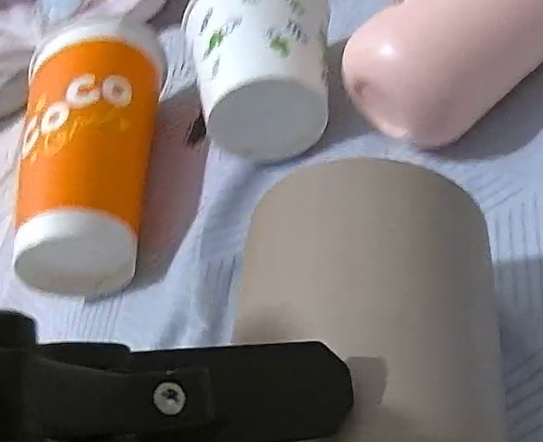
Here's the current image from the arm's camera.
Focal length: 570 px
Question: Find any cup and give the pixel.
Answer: (365, 365)

